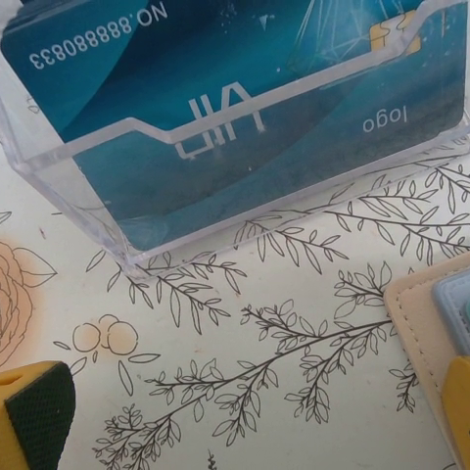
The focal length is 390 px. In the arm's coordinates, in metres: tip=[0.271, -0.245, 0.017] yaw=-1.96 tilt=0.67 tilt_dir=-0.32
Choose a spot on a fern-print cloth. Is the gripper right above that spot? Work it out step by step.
Fern-print cloth: at (257, 356)
Going straight down, the gripper lands at: (259, 373)
Error right in the picture ≈ -0.001 m
Error up in the picture ≈ 0.004 m
Picture right, in the arm's axes = (cos(yaw), sin(yaw)) = (cos(-1.96), sin(-1.96)) = (-0.379, -0.925)
Picture up, in the arm's axes = (-sin(yaw), cos(yaw)) = (0.925, -0.379)
Move = error right * picture right + error up * picture up = -0.001 * (-0.379, -0.925) + 0.004 * (0.925, -0.379) = (0.004, -0.001) m
Target = tip + move = (0.271, -0.245) + (0.004, -0.001) = (0.275, -0.246) m
Distance to move = sqrt(0.004^2 + (-0.001)^2) = 0.004 m
Lined up (within 0.02 m)? 0.004 < 0.02, so yes
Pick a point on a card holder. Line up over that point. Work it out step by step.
Card holder: at (431, 348)
Going straight down, the gripper lands at: (259, 373)
Error right in the picture ≈ 0.045 m
Error up in the picture ≈ 0.007 m
Picture right, in the arm's axes = (cos(yaw), sin(yaw)) = (cos(-1.96), sin(-1.96)) = (-0.379, -0.925)
Picture up, in the arm's axes = (-sin(yaw), cos(yaw)) = (0.925, -0.379)
Move = error right * picture right + error up * picture up = 0.045 * (-0.379, -0.925) + 0.007 * (0.925, -0.379) = (-0.011, -0.044) m
Target = tip + move = (0.271, -0.245) + (-0.011, -0.044) = (0.260, -0.289) m
Distance to move = sqrt((-0.011)^2 + (-0.044)^2) = 0.045 m
Already lined up (within 0.02 m)? 0.045 >= 0.02, so no
